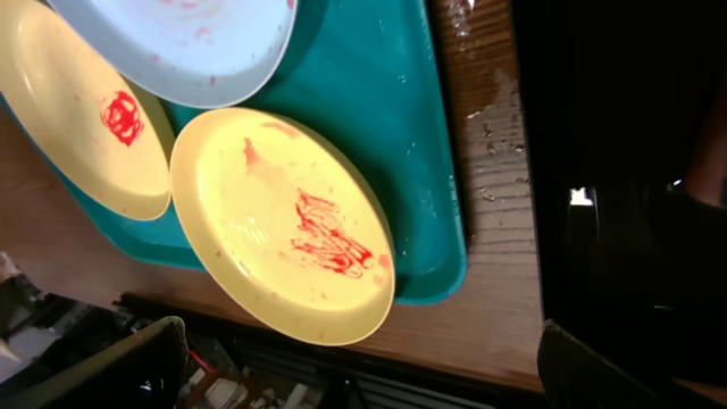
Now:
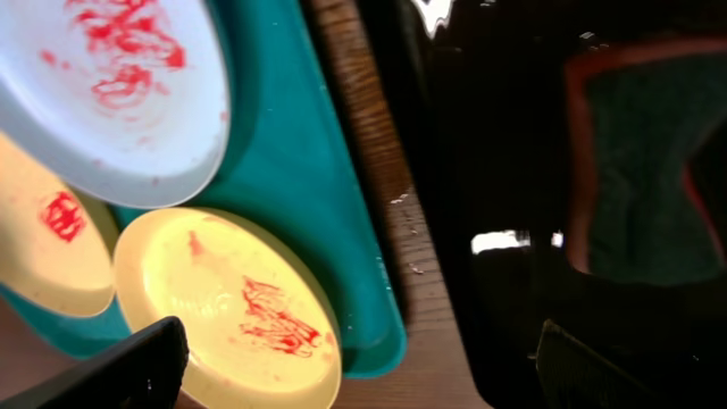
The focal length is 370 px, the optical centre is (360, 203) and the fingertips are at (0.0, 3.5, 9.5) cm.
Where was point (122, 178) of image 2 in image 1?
[178, 76]
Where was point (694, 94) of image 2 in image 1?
out of view
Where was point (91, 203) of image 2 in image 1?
[147, 101]
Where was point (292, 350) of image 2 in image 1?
[342, 270]
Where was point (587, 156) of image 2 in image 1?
out of view
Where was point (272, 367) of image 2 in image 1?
[319, 285]
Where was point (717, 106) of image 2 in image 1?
out of view
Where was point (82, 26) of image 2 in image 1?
out of view
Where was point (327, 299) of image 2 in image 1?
[386, 219]
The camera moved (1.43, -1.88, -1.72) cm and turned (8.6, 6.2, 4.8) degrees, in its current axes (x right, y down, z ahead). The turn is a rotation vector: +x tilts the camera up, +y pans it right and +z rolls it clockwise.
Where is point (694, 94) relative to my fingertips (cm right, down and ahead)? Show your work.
In image 1: out of view, so can't triangulate
Depth by eye ≈ 13.6 cm
Right of the camera ≈ 12.5 cm
Down from the camera ≈ -4.0 cm
From the fingertips = (right, down, depth) − fingertips = (12.5, -4.0, 13.6) − (0.0, 3.5, 9.5) = (12.5, -7.5, 4.1) cm
Would the fingertips close on that exact spot? no
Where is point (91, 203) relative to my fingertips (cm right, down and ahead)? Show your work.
In image 1: (147, 101)
Lens distortion: small
With the camera's turn undone = (147, 101) rotated by (-8.6, -6.2, -4.8) degrees = (91, 174)
Parallax in y = 174 − 203 = -29 px
Pixels from centre = 174 − 203 = -29 px
Depth = (focal length × move down − pixels from centre × move ahead) / parallax = (370 × (-1.88) − (-29) × (-1.72)) / (-29) = (-695.6 − 49.88) / (-29) = -745.48 / (-29) = 25.7 cm
Right of the camera ≈ -18.9 cm
Down from the camera ≈ 0.1 cm
From the fingertips = (right, down, depth) − fingertips = (-18.9, 0.1, 25.7) − (0.0, 3.5, 9.5) = (-18.9, -3.4, 16.2) cm
Would the fingertips close on that exact spot? no
